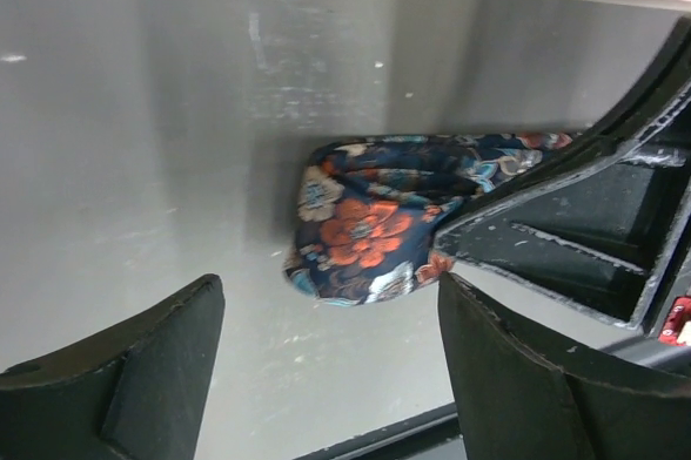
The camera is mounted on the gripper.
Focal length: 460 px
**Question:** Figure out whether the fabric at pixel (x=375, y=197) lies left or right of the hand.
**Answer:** Right.

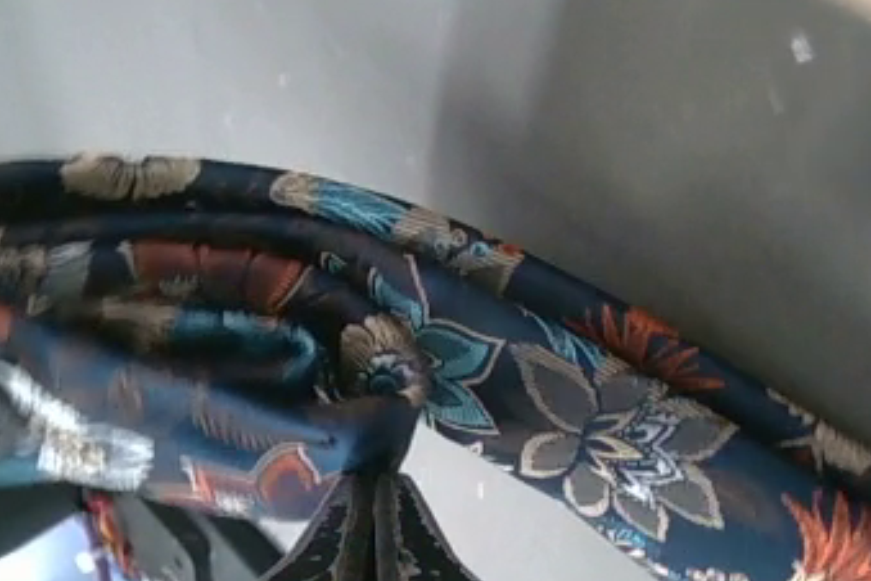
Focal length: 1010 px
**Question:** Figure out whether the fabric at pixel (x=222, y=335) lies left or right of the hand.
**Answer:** Left.

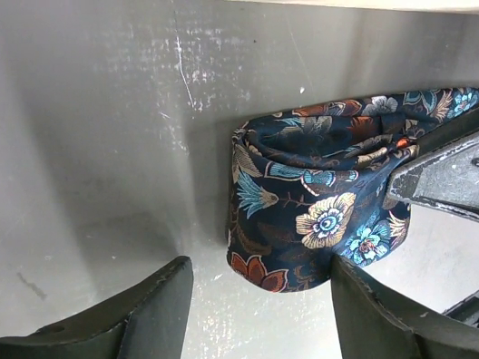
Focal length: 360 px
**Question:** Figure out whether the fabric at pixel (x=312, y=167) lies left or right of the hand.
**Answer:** Right.

